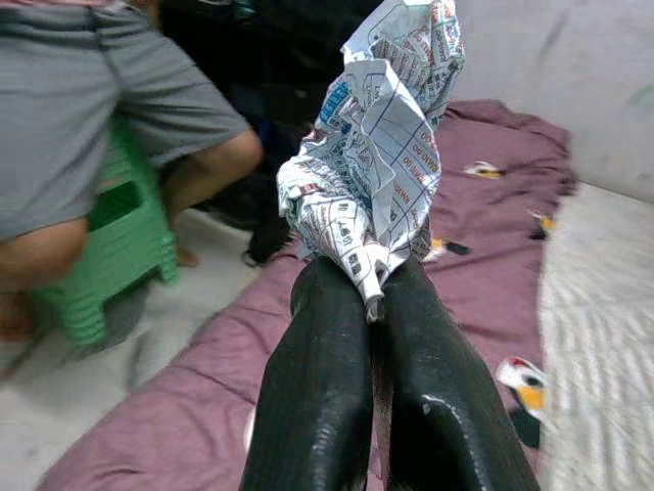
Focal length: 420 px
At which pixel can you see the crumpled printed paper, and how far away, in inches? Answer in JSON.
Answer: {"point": [380, 134], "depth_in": 3.4}
